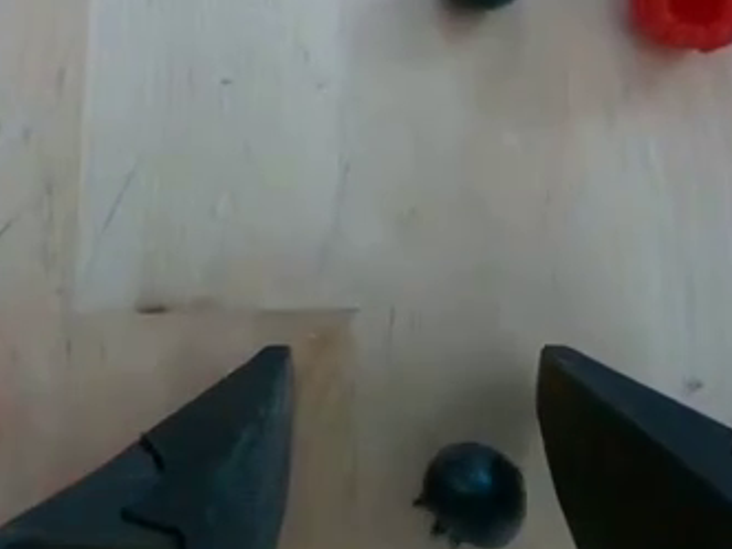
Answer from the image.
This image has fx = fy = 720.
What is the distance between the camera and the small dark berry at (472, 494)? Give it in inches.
Roughly 4.1 in.
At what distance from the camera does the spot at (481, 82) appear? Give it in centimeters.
About 12.0 cm from the camera.
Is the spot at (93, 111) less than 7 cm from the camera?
no
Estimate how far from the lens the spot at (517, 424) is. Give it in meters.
About 0.112 m.
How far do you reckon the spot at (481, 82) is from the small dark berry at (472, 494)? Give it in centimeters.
Looks like 6.6 cm.
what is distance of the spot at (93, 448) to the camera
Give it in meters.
Roughly 0.107 m from the viewpoint.
